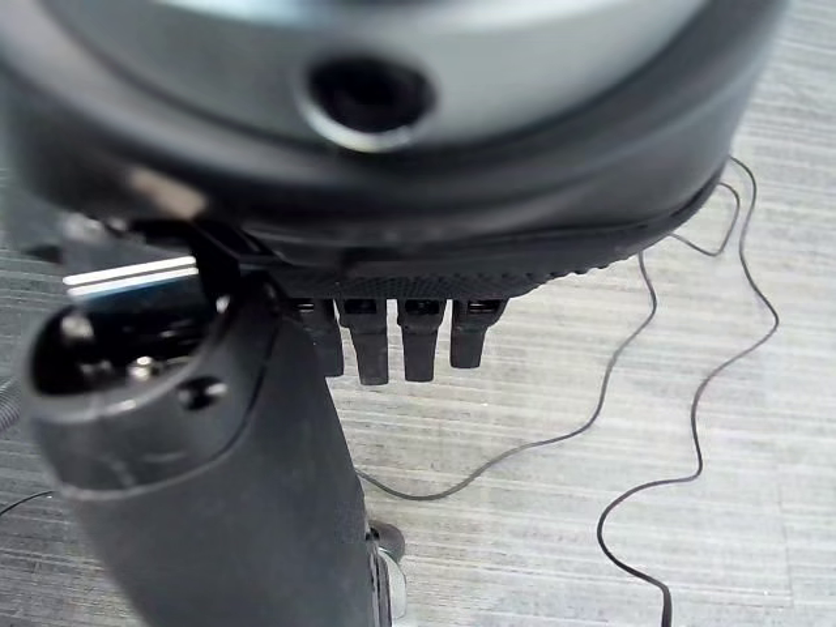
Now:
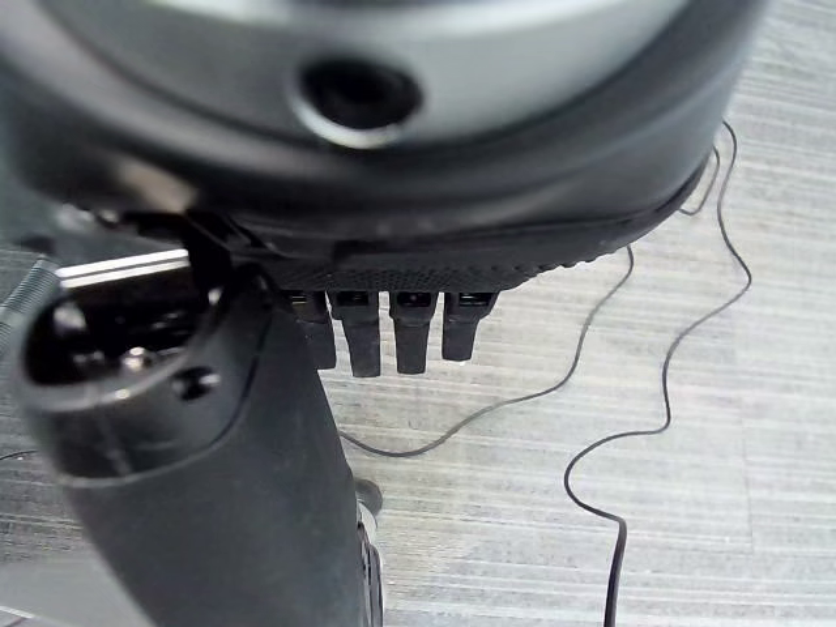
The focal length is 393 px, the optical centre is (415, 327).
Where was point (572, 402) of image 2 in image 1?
[599, 446]
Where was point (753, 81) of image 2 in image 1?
[769, 124]
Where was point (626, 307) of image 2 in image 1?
[650, 348]
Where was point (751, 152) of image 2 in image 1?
[771, 193]
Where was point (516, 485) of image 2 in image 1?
[543, 532]
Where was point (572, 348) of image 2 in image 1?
[597, 389]
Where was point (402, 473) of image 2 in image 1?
[425, 517]
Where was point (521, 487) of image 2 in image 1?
[548, 535]
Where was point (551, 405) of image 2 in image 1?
[577, 448]
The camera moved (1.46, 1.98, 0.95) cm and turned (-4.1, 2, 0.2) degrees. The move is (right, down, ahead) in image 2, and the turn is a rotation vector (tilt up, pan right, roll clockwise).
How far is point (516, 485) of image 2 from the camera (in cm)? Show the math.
Match in image 1: (543, 532)
Lens distortion: small
Without the rotation = (543, 532) rotated by (4.1, -2, -0.2) degrees = (525, 495)
Parallax in y = 495 - 485 = 10 px
Pixels from centre = 495 - 327 = 168 px
Depth = (focal length · move down - pixels from centre · move ahead) / parallax = (393 · 1.98 - 168 · 0.95) / 10 = (778.14 - 159.6) / 10 = 618.54 / 10 = 61.9 cm
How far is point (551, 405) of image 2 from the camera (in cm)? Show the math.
Match in image 1: (577, 448)
Lens distortion: small
Without the rotation = (577, 448) rotated by (4.1, -2, -0.2) degrees = (559, 416)
Parallax in y = 416 - 405 = 11 px
Pixels from centre = 416 - 327 = 89 px
Depth = (focal length · move down - pixels from centre · move ahead) / parallax = (393 · 1.98 - 89 · 0.95) / 11 = (778.14 - 84.55) / 11 = 693.59 / 11 = 63.1 cm
